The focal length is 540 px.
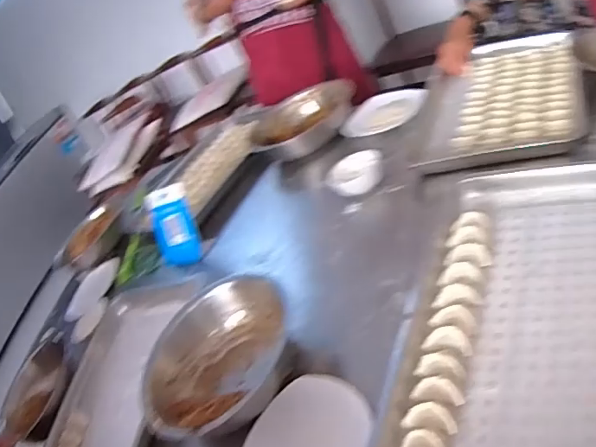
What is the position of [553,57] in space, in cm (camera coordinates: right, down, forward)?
(53.8, -39.2, 106.4)

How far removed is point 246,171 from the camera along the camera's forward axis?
1292 mm

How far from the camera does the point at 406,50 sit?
1981mm

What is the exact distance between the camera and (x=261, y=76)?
1729 mm

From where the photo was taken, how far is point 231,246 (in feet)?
3.952

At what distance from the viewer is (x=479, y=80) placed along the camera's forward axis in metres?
1.088

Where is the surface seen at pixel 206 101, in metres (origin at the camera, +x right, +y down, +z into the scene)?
(-0.477, -0.578, 2.541)

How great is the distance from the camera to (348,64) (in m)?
1.741

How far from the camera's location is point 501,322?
0.624 meters

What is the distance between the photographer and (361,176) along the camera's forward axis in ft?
3.177

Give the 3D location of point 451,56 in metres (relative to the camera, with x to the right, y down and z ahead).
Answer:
(0.330, -0.395, 1.178)

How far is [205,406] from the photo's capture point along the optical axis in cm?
77.6

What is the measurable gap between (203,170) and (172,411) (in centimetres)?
77.2
